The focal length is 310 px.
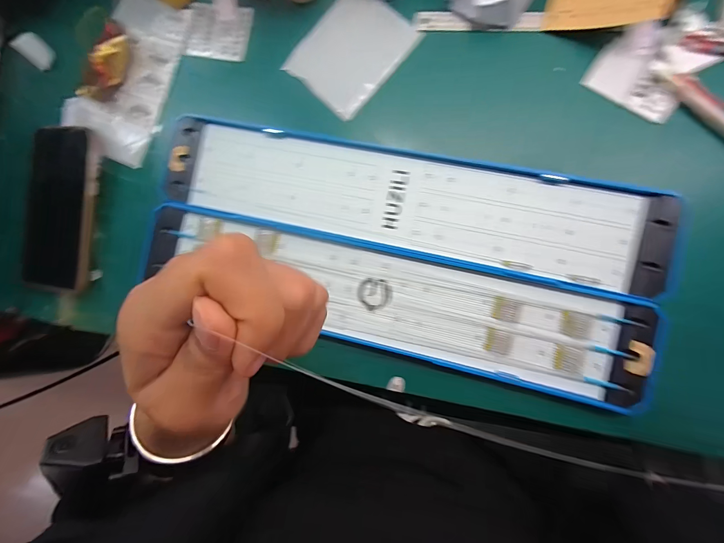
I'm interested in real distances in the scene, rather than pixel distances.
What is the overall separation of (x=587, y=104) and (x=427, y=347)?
9.81 inches

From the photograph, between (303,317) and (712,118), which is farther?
(712,118)

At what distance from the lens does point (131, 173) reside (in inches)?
12.71

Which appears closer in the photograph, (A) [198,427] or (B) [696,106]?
(A) [198,427]

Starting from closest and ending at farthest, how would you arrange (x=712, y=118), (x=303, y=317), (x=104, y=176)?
(x=303, y=317) < (x=712, y=118) < (x=104, y=176)

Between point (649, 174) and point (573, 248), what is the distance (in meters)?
0.10

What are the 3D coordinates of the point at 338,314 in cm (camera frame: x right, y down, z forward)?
(-2.1, 3.9, 28.3)

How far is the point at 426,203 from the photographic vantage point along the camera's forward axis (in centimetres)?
27.6

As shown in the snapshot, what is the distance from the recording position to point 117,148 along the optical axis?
320 mm

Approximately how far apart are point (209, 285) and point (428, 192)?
0.23 m

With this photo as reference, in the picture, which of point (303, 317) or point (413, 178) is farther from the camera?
point (413, 178)

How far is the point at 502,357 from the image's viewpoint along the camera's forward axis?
0.860 ft

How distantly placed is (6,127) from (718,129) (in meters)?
0.69

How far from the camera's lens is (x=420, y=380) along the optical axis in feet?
0.91

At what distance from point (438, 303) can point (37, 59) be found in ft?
1.62

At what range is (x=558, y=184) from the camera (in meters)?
0.26

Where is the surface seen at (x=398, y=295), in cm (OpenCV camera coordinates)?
(3.3, 2.1, 27.7)

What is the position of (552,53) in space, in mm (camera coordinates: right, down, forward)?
(164, -186, 267)

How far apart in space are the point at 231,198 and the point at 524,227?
0.884ft

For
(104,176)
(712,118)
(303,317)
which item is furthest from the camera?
(104,176)

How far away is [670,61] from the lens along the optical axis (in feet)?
0.83

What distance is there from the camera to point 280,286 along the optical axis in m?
0.10

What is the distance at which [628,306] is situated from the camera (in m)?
0.25
